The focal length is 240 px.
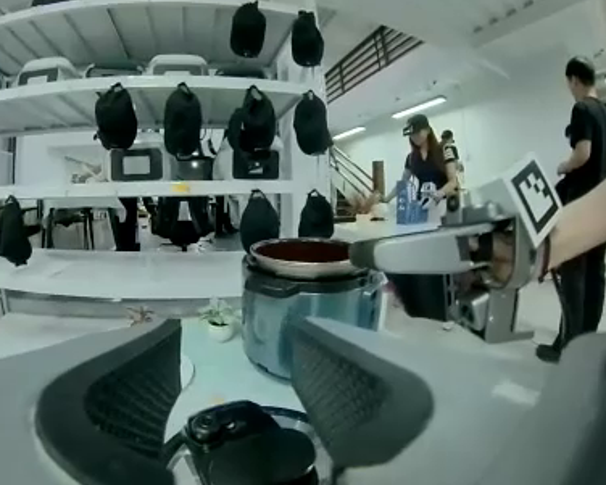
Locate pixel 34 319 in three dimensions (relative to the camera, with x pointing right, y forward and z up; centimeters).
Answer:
(-165.1, 97.4, -60.3)

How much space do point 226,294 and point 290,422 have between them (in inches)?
26.32

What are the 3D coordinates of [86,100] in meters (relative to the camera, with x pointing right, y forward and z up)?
(-0.893, 0.651, 0.584)

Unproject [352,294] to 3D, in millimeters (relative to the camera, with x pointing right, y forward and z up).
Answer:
(74, 378, -78)

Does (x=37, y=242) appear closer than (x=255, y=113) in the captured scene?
No

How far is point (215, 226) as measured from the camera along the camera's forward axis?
6.642ft

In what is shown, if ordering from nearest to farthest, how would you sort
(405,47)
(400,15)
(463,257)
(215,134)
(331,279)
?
(463,257)
(331,279)
(215,134)
(400,15)
(405,47)

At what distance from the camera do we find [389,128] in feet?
16.093

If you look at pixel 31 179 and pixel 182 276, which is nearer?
pixel 182 276

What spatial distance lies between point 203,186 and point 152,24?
2.977ft

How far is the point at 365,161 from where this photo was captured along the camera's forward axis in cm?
555.5

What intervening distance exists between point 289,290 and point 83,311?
1.652 meters

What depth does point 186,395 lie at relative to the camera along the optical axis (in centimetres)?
34.5

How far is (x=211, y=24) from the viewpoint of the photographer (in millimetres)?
850

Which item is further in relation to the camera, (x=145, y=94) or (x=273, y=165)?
(x=273, y=165)

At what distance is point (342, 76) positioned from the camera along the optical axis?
4.546m

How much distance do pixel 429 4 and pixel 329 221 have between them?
107.66 inches

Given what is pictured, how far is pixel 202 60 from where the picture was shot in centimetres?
88.0

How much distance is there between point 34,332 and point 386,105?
620.9cm

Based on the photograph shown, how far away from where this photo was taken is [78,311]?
1.167 m

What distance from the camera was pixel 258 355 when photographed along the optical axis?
1.362ft

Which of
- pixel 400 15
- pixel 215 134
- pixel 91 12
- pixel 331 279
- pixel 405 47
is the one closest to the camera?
pixel 331 279

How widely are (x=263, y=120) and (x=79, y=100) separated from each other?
81.9cm
